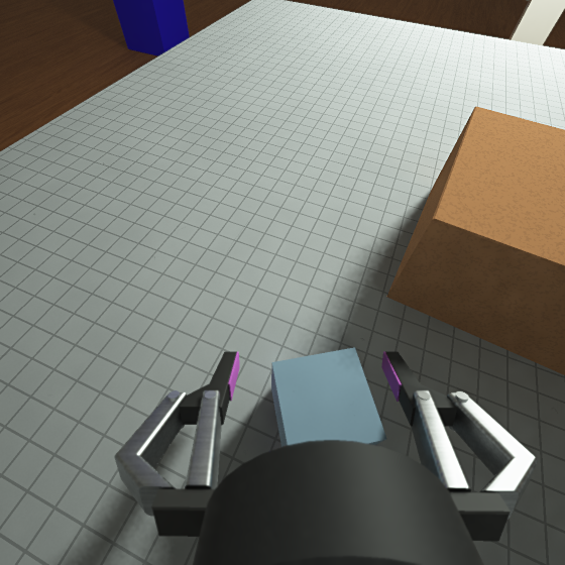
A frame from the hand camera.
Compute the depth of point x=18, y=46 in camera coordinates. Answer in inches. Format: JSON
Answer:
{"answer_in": 76.8}
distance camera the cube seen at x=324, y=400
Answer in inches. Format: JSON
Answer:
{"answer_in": 5.4}
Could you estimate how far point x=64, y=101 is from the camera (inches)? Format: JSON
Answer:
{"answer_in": 62.8}
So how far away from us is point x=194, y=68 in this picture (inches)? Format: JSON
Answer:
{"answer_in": 16.2}
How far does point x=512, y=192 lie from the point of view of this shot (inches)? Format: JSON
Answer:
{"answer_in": 6.7}
